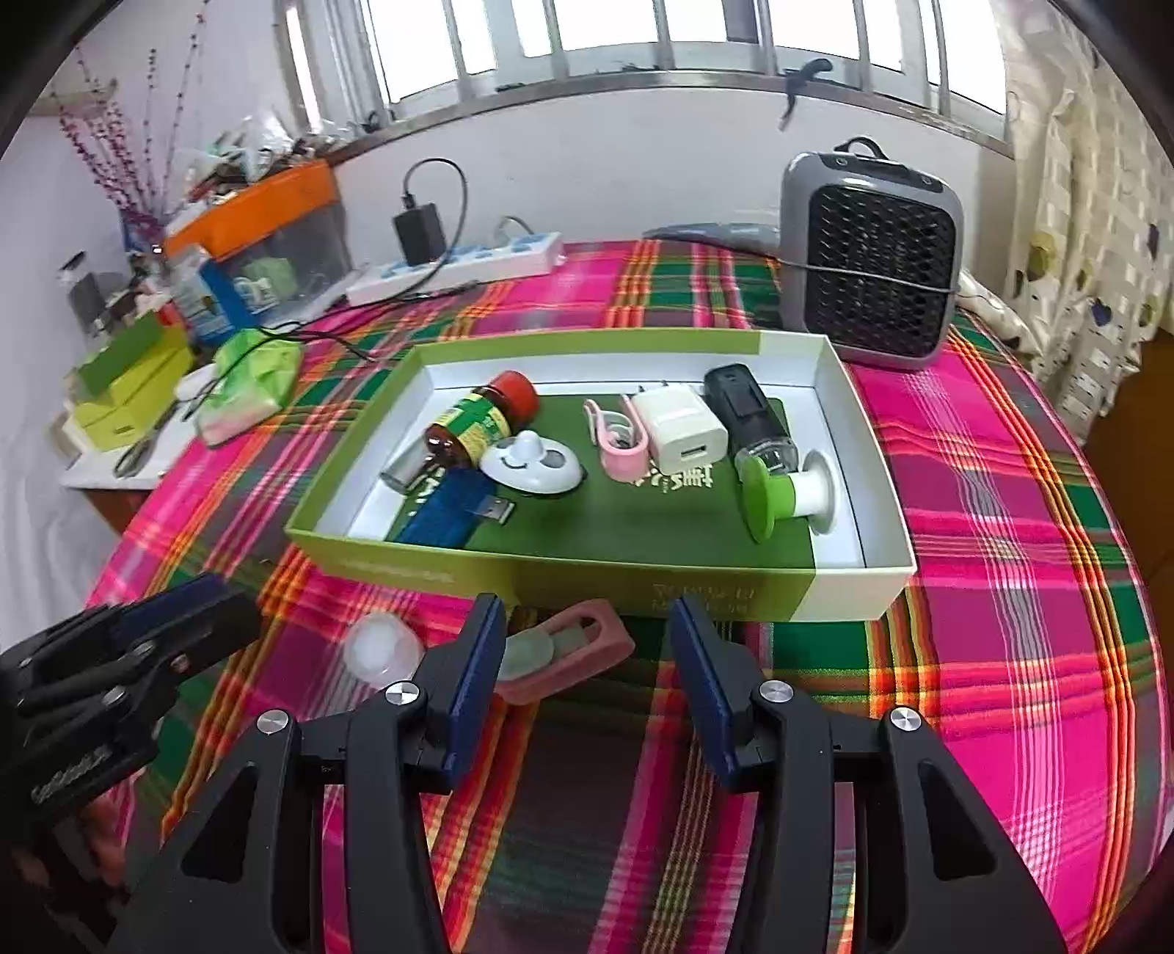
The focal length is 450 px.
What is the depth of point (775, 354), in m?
0.219
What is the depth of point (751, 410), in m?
0.189
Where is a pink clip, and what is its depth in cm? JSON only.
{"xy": [621, 439], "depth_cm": 20.1}
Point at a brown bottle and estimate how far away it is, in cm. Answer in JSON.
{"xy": [503, 405], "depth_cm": 21.1}
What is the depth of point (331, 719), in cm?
7.1
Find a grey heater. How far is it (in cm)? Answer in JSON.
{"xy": [878, 223], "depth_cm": 17.4}
